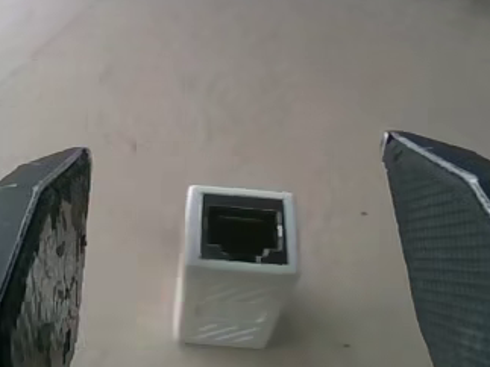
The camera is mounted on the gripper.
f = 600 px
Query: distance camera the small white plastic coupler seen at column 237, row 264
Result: I'd say 104 millimeters.
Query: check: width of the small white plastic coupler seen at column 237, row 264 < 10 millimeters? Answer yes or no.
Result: No.
